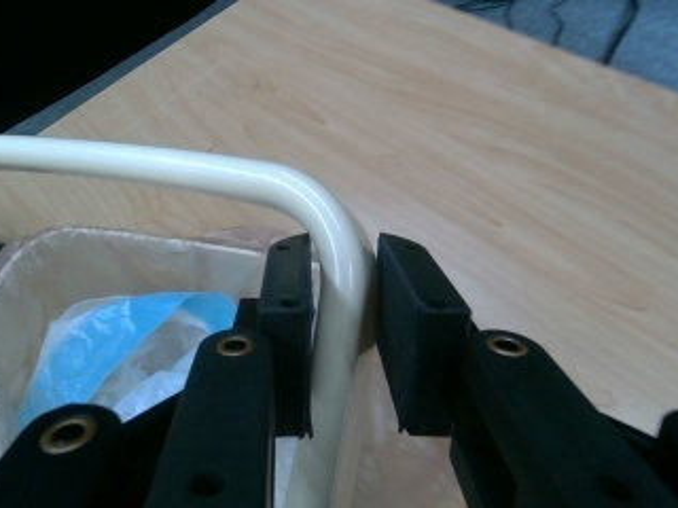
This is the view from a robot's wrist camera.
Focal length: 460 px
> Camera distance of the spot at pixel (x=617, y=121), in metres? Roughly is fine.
0.38 metres
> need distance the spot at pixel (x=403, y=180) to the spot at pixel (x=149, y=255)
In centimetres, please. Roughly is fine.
23 centimetres
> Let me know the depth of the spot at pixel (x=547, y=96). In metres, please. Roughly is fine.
0.40 metres
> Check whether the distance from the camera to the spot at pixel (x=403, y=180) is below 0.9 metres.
yes
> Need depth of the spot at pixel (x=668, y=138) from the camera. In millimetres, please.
366 millimetres
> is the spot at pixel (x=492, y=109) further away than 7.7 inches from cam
yes
